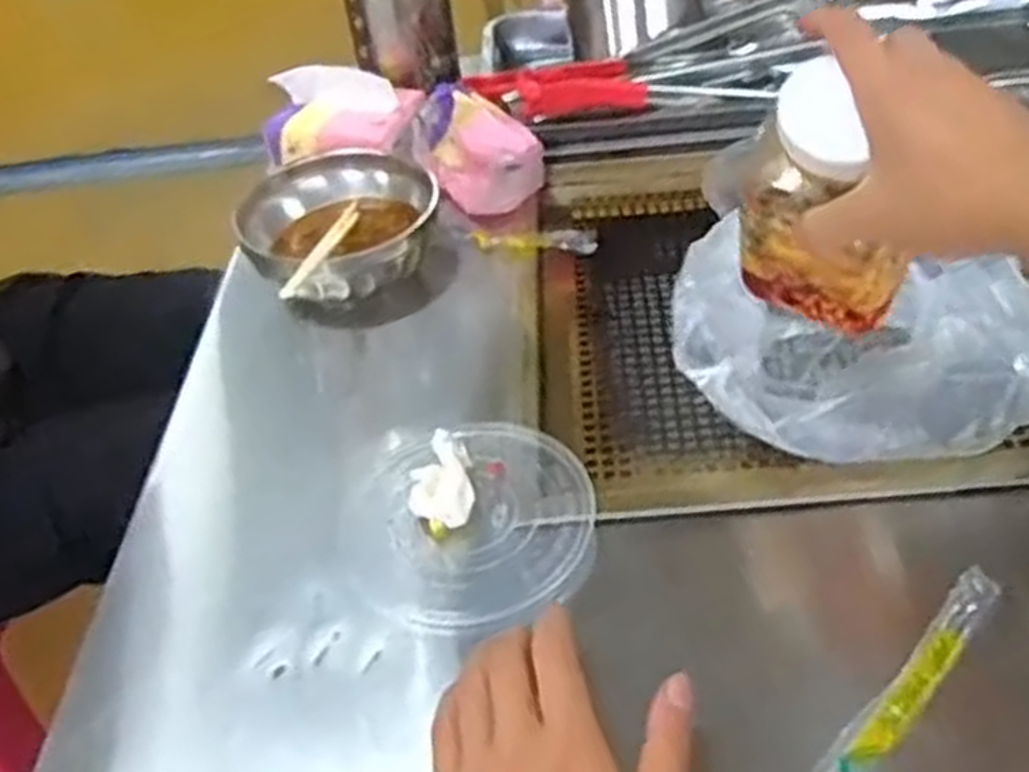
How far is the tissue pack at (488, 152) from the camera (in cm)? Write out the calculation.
Endpoints: (475, 92), (476, 218)
True size ~ 10.6 cm
Size in pixels = sqrt((476 - 475)**2 + (218 - 92)**2) = 126 px
Focal length ~ 1040 px
Depth = focal length * true size / size in pixels = 1040 * 10.6 / 126 = 87.5 cm
